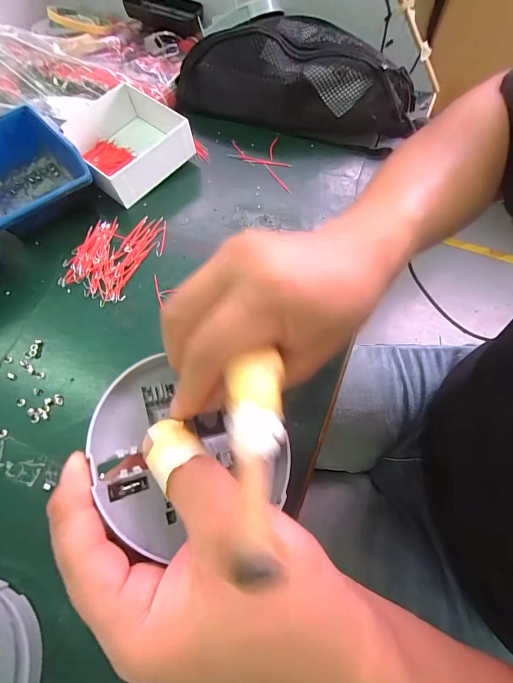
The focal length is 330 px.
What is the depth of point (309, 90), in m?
0.367
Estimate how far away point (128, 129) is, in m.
0.360
